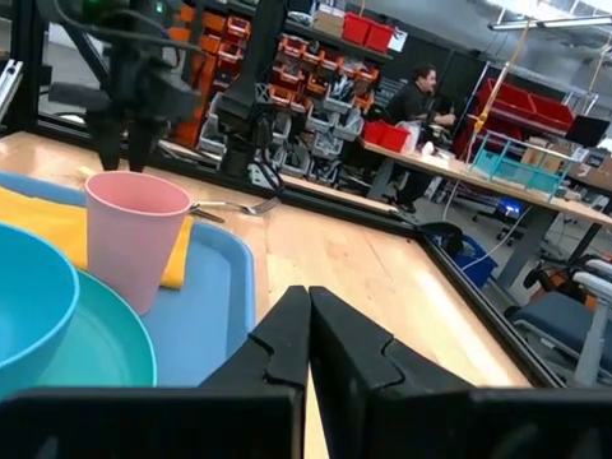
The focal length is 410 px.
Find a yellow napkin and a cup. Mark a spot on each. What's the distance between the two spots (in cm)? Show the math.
Yellow napkin: at (54, 221), depth ~ 43.6 cm
Cup: at (151, 223), depth ~ 29.7 cm
Offset across the image ~ 14.2 cm
Depth offset = 43.6 - 29.7 = 13.9 cm
Distance = sqrt(offset across the image**2 + depth offset**2) = sqrt(14.2**2 + 13.9**2) = 19.9 cm
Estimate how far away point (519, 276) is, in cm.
297.4
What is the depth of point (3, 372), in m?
0.170
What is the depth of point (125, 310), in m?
0.293
